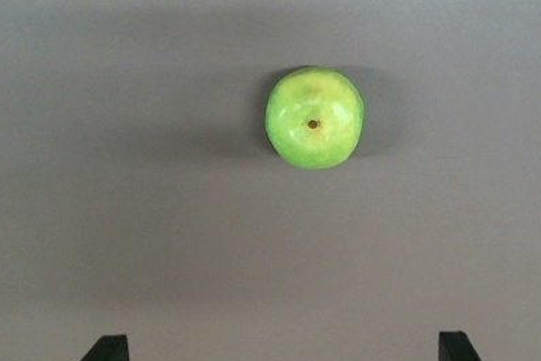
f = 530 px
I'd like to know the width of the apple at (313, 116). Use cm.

Approx. 7.5 centimeters.

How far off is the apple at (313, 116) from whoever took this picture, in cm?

Approx. 39.6 centimeters.

